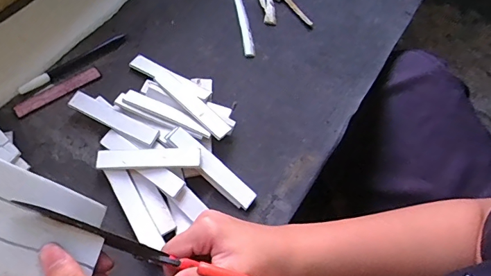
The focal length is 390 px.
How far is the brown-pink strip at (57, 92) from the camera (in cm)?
47.4
